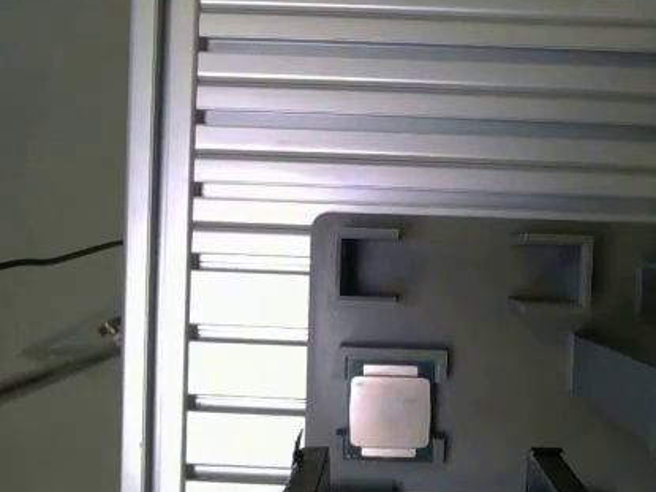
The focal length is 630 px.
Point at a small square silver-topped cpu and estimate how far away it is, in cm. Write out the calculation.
Location: (388, 405)
Endpoints: (350, 412), (430, 412)
Size in the image = 430 - 350 = 80 px
Physical size ≈ 4.2 cm
Distance = focal length · physical size / size in the image = 630 · 4.2 / 80 = 33.1 cm
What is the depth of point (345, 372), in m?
0.330
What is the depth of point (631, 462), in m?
0.341
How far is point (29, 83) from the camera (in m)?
1.178
